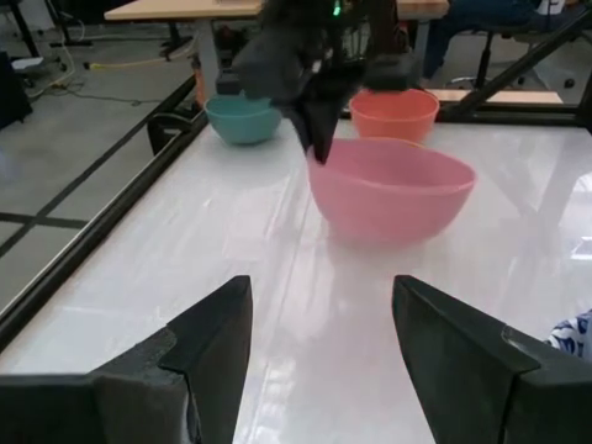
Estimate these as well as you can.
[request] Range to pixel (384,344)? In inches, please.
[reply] Roughly 15.5 inches
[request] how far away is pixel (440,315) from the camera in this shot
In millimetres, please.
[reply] Roughly 80 millimetres
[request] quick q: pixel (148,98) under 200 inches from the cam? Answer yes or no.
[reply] Yes
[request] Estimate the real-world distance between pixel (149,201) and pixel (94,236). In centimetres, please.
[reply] Roughly 10.6 centimetres
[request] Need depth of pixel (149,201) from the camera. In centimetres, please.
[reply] Roughly 61.9 centimetres
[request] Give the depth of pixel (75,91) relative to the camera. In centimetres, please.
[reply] Roughly 338.2 centimetres
